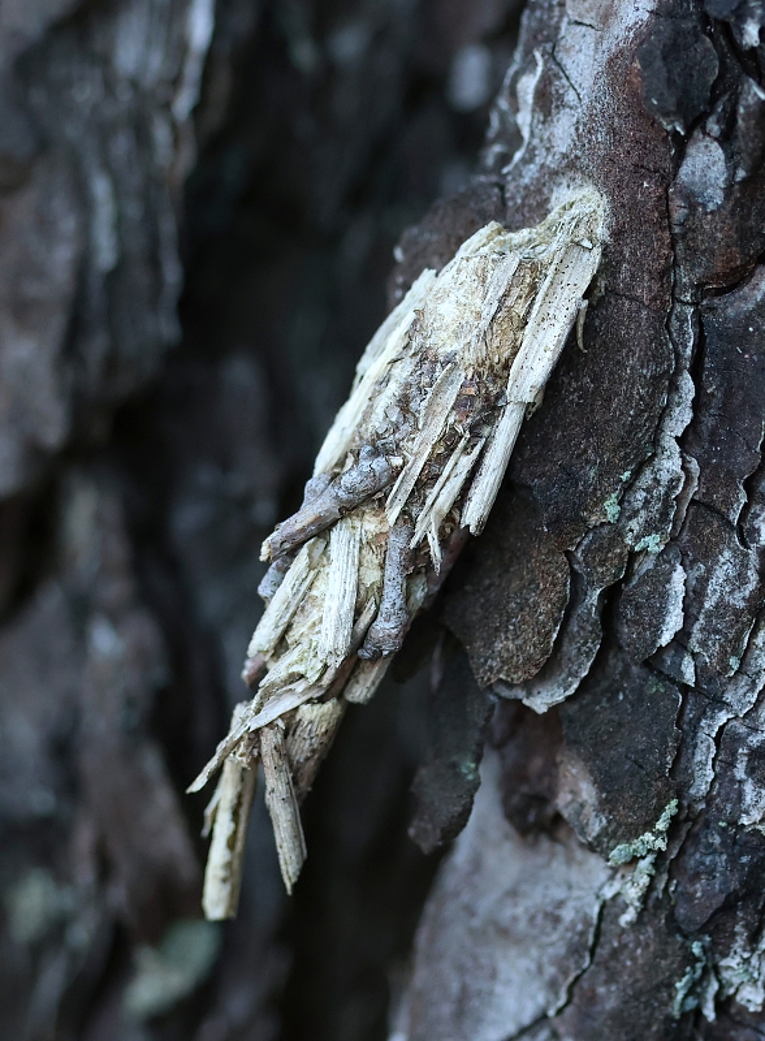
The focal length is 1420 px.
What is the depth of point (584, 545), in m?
0.067
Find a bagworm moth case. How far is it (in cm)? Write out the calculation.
Location: (393, 506)
Opposite edges: (206, 912), (586, 189)
Size in the image = sqrt((586 - 206)^2 + (912 - 189)^2) = 817 px
True size ≈ 3.8 cm
Depth = focal length * true size / size in the image = 1420 * 3.8 / 817 = 6.6 cm
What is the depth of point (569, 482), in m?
0.066
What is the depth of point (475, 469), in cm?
6.5
